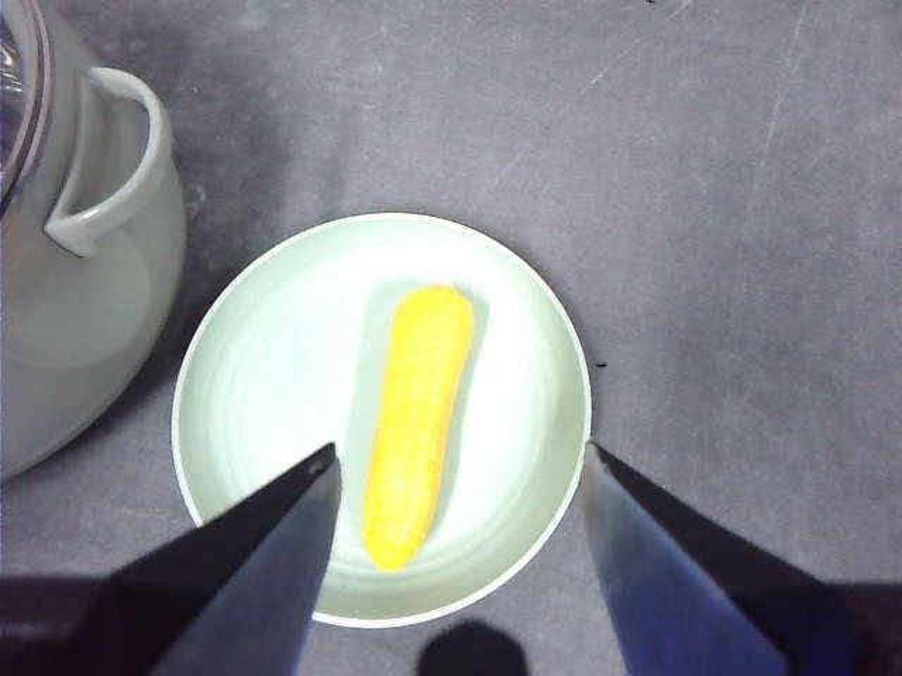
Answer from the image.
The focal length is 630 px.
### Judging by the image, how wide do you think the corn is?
31 millimeters

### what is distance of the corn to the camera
298 millimeters

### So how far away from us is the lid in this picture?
238 millimeters

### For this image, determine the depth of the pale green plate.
326 millimeters

